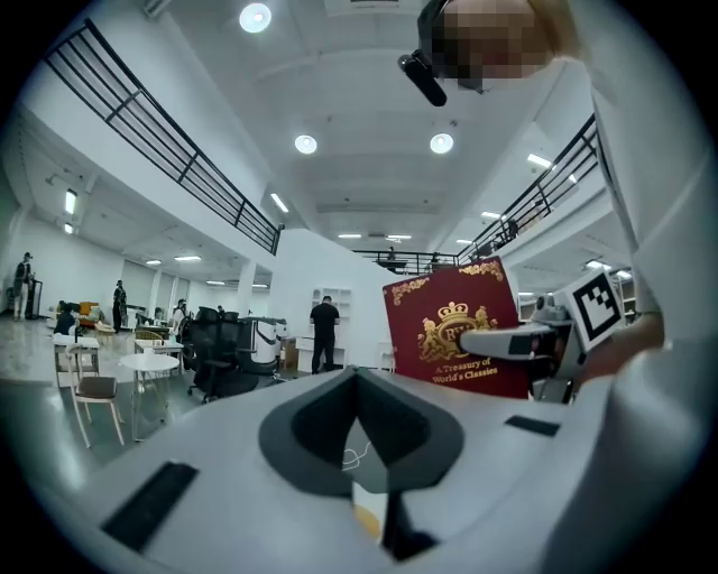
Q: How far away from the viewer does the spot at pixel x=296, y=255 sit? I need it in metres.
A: That's 4.340 m.
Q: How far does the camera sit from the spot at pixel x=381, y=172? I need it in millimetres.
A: The camera is 5014 mm from the spot at pixel x=381, y=172.
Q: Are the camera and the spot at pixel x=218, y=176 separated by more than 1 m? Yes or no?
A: yes
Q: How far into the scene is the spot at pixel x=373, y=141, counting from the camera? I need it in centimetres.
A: That's 394.7 cm.
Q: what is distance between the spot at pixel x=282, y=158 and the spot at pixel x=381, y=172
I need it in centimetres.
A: Best guess: 318.9 cm.
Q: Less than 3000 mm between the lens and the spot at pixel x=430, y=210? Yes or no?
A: no
